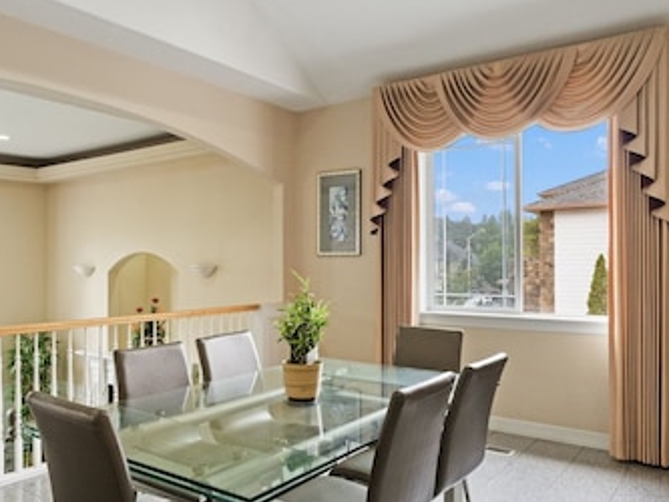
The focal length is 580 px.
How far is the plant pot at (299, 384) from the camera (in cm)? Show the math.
Edge pixels: (302, 363), (302, 402)
Real size ≈ 16.6 cm
Size in the image = 402 - 363 = 39 px
Depth = focal length * real size / size in the image = 580 * 16.6 / 39 = 246.9 cm
